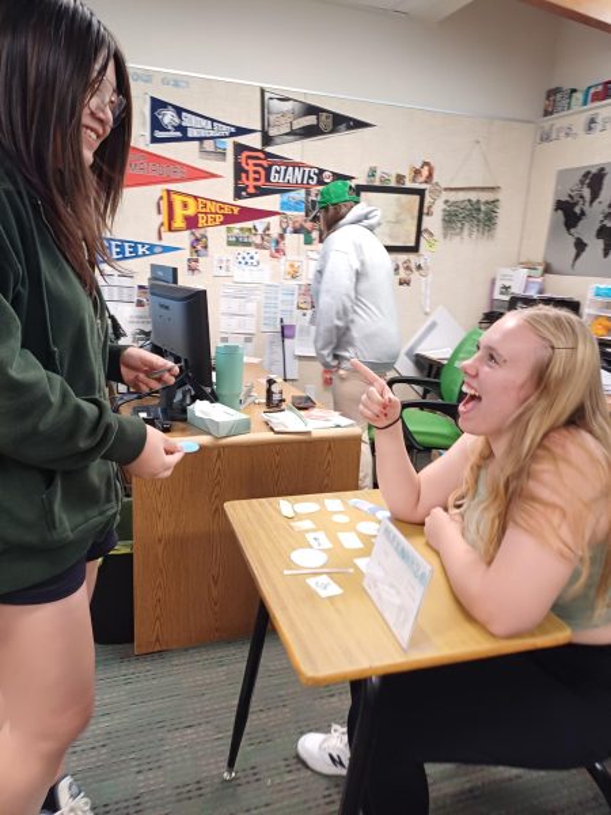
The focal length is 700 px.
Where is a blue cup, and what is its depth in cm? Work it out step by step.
Location: (230, 374)
Edge pixels: (228, 342), (230, 406)
Size in pixels = √((230 - 228)² + (406 - 342)²) = 64 px
True size ≈ 20.4 cm
Distance from the camera = focal length · true size / size in pixels = 700 · 20.4 / 64 = 223.1 cm
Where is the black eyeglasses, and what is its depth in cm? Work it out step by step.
Location: (107, 101)
Edge pixels: (98, 84), (121, 118)
Size in pixels = √((121 - 98)² + (118 - 84)²) = 41 px
True size ≈ 7.1 cm
Distance from the camera = focal length · true size / size in pixels = 700 · 7.1 / 41 = 121.2 cm
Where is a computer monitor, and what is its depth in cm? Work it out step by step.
Location: (182, 344)
Edge pixels: (174, 284), (185, 417)
Size in pixels = √((185 - 174)² + (417 - 284)²) = 133 px
True size ≈ 41.7 cm
Distance from the camera = focal length · true size / size in pixels = 700 · 41.7 / 133 = 219.5 cm
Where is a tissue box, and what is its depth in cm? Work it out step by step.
Location: (219, 420)
Edge pixels: (188, 414), (249, 425)
Size in pixels = √((249 - 188)² + (425 - 414)²) = 62 px
True size ≈ 18.0 cm
Distance from the camera = focal length · true size / size in pixels = 700 · 18.0 / 62 = 203.2 cm
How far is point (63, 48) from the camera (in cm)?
112.3
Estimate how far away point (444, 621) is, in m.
1.28
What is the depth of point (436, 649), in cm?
121.4
